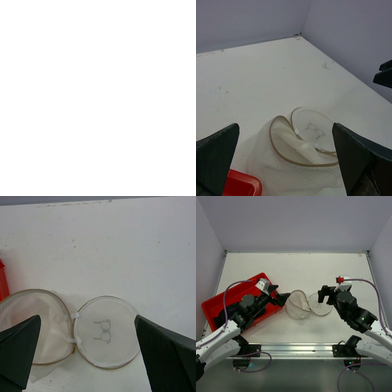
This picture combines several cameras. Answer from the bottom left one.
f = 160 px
The separation between the fingertips and the lid at <87, 317> measures 231 millimeters.
